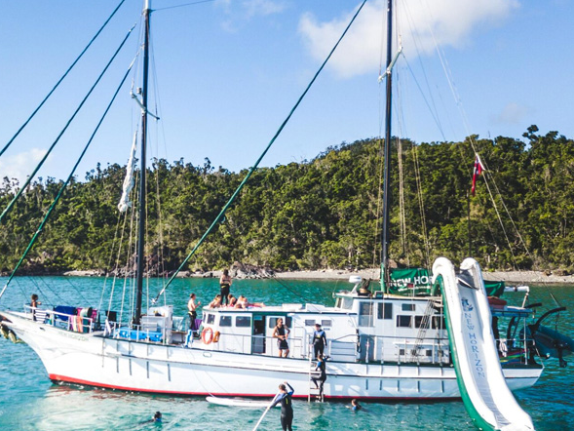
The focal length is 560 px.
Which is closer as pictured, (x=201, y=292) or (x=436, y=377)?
(x=436, y=377)

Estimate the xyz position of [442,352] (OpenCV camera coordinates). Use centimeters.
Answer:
(647, 572, 2415)

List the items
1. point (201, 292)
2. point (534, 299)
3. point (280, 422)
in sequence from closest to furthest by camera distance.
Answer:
point (280, 422) → point (534, 299) → point (201, 292)

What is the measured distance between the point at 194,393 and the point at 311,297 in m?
43.4

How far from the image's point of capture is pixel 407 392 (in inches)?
918

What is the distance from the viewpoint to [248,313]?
78.4 ft

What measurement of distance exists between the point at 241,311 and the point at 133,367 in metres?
5.06

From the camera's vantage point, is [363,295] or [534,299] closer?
[363,295]

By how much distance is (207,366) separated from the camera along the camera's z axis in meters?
23.0

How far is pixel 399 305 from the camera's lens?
24.4 metres

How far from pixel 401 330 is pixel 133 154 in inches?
547

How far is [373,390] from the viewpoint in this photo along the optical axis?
23.2 metres

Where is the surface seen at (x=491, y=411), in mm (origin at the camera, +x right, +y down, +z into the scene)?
(7021, 6746, 20118)

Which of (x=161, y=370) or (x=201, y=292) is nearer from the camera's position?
(x=161, y=370)

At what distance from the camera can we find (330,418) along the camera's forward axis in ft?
70.0

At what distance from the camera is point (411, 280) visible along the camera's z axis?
25.6 metres

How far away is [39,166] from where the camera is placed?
22308 mm

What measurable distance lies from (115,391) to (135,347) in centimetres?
237

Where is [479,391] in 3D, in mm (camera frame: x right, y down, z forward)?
(6885, 6318, 20884)

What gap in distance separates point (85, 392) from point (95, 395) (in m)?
0.77

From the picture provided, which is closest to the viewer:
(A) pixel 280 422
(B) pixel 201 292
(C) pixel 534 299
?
(A) pixel 280 422

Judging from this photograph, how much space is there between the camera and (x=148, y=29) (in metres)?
25.8

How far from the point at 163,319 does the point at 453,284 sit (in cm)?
1216
